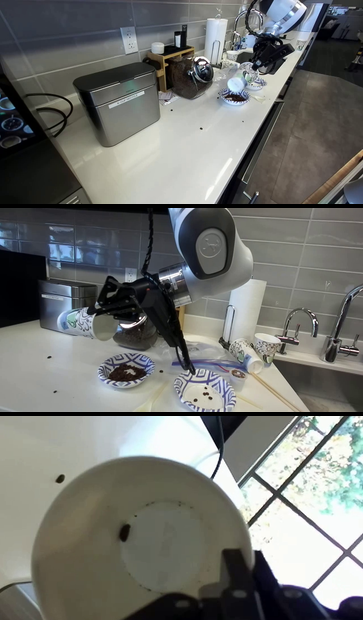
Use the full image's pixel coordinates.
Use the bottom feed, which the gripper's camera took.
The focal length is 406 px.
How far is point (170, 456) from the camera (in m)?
0.651
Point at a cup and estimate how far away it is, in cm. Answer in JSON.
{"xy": [87, 564], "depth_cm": 19.6}
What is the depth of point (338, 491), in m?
3.744
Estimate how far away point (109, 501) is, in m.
0.193
